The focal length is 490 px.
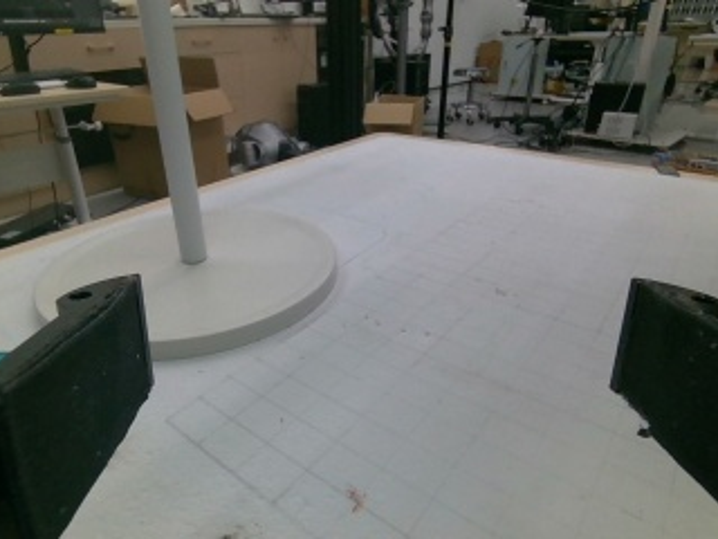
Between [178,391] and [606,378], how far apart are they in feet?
0.728

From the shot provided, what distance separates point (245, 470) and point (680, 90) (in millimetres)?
4526

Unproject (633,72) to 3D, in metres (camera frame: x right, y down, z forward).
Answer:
(1.795, -1.287, 3.273)

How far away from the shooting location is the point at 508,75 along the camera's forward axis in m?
3.793

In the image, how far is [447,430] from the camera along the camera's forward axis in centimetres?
22.5

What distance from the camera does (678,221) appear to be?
46.9 centimetres

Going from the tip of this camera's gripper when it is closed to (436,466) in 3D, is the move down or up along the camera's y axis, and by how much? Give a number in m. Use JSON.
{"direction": "down", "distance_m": 0.075}

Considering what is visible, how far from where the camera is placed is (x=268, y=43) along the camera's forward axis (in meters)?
3.116

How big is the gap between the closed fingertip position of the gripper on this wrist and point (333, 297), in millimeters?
220

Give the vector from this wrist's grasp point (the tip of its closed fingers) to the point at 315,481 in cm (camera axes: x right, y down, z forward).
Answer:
(-2.1, 7.9, 8.3)

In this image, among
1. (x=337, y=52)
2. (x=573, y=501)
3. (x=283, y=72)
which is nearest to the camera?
(x=573, y=501)

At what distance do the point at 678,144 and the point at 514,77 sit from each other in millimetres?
1222

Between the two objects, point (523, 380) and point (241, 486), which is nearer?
point (241, 486)

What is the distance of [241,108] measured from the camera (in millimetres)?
3045

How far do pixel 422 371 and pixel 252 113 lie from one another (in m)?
3.148

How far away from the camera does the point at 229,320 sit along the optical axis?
0.283m

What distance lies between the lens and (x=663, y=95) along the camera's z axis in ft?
11.623

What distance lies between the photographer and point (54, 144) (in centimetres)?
172.1

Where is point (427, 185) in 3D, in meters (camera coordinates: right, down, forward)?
(0.079, -0.098, 0.575)

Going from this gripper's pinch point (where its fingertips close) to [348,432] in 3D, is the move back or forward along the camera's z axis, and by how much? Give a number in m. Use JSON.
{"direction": "forward", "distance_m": 0.108}

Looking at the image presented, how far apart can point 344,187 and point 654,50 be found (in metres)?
3.556

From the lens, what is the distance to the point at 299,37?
130.83 inches

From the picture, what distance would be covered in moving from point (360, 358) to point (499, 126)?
3.779m

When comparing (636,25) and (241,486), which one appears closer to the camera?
(241,486)

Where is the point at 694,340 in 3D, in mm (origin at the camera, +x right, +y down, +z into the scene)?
(49, 10, 73)

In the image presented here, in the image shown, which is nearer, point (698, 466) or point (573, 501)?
point (698, 466)

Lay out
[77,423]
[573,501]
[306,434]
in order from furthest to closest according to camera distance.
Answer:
1. [306,434]
2. [573,501]
3. [77,423]
